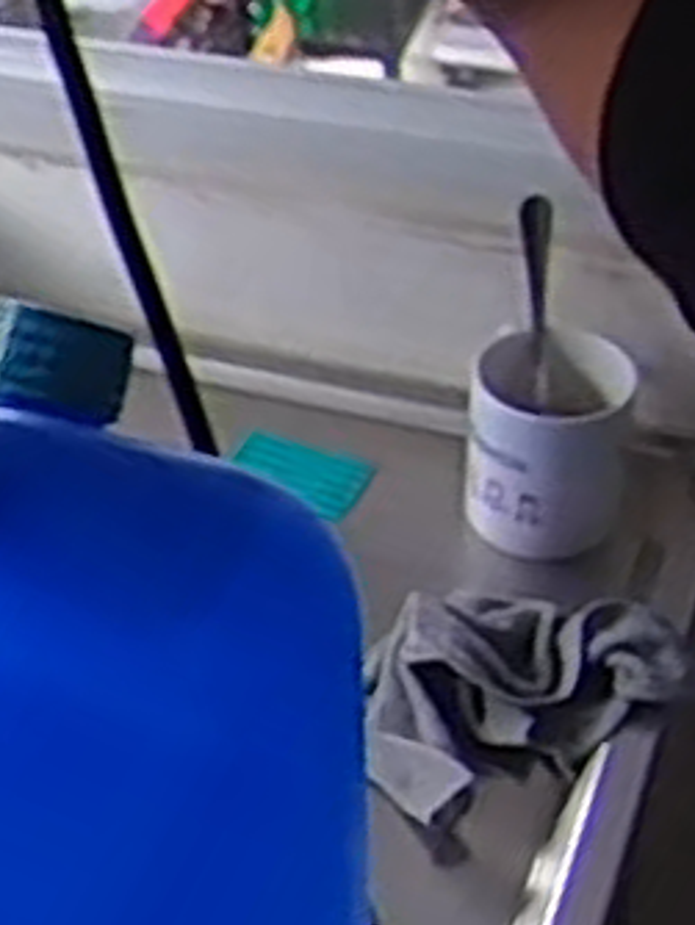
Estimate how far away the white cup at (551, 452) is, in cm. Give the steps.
Edge pixels: (550, 328), (550, 561)
True size ≈ 12.9 cm
Size in the image = 561 - 328 = 233 px
Focal length ≈ 1700 px
Depth = focal length × true size / size in the image = 1700 × 12.9 / 233 = 94.1 cm
